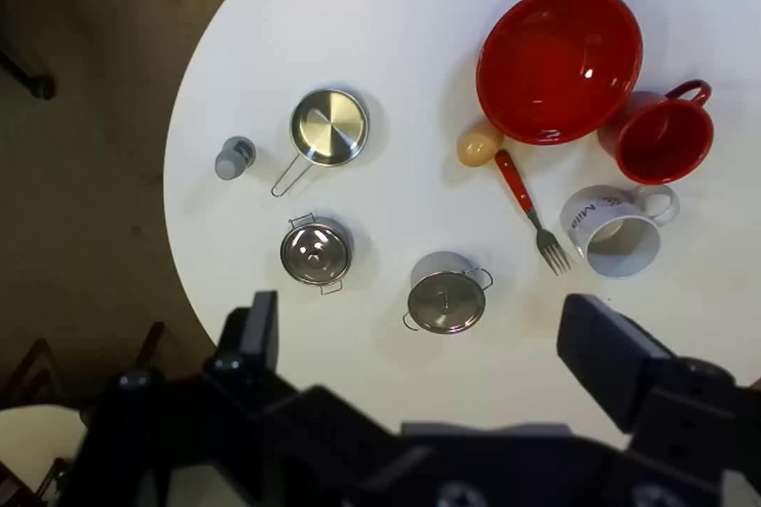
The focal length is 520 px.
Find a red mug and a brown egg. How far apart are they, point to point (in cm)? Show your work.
Red mug: at (654, 136), depth ≈ 58.7 cm
Brown egg: at (479, 144), depth ≈ 58.9 cm
Gap across the image ≈ 19.9 cm
Depth gap = 58.9 - 58.7 = 0.2 cm
Total distance = √(gap across the image² + depth gap²) = √(19.9² + 0.2²) = 19.9 cm
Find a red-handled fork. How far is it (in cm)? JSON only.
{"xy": [516, 182], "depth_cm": 62.4}
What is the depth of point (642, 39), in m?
0.561
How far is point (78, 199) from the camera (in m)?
1.675
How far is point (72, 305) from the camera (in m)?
1.888
